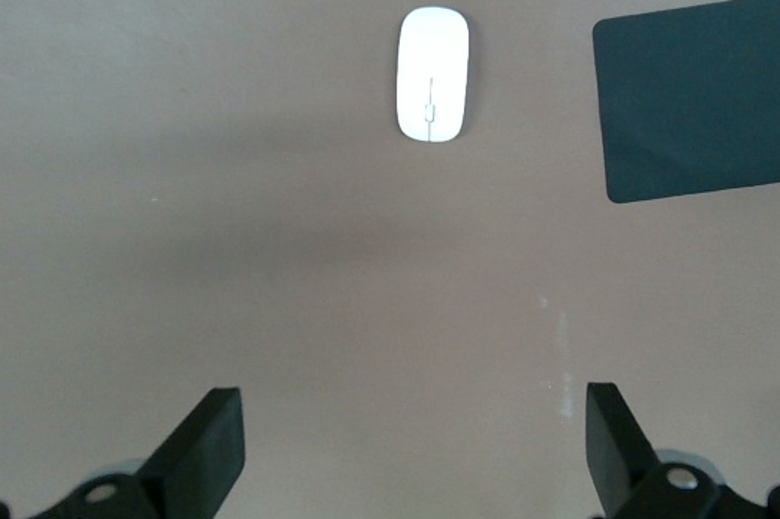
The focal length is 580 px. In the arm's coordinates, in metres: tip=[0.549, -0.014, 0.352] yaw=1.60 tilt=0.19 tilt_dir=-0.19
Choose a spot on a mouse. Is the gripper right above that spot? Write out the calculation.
Mouse: at (434, 35)
Going straight down, the gripper lands at: (459, 135)
Gap right in the image ≈ -0.019 m
Gap up in the image ≈ 0.087 m
Image right, in the arm's axes = (cos(yaw), sin(yaw)) = (cos(1.60), sin(1.60)) = (-0.029, 1.000)
Image up, in the arm's axes = (-sin(yaw), cos(yaw)) = (-1.000, -0.029)
Move = gap right × image right + gap up × image up = -0.019 × (-0.029, 1.000) + 0.087 × (-1.000, -0.029) = (-0.086, -0.022) m
New position = tip + move = (0.549, -0.014) + (-0.086, -0.022) = (0.463, -0.036) m
Distance to move = √((-0.086)² + (-0.022)²) = 0.089 m
Lined up (within 0.02 m)? 0.089 ≥ 0.02, so no
